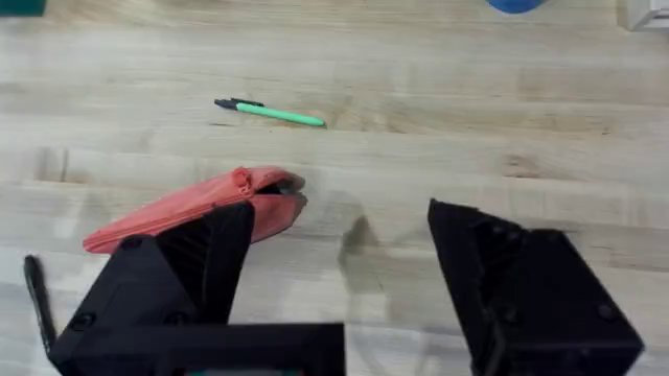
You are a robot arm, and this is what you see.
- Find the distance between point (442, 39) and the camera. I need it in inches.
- 18.6 inches
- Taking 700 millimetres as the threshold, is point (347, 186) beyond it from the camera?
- Nope
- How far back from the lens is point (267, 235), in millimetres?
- 438 millimetres
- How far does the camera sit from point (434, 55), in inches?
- 18.5 inches
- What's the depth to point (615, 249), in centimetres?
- 40.8 centimetres
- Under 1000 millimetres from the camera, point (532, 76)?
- Yep
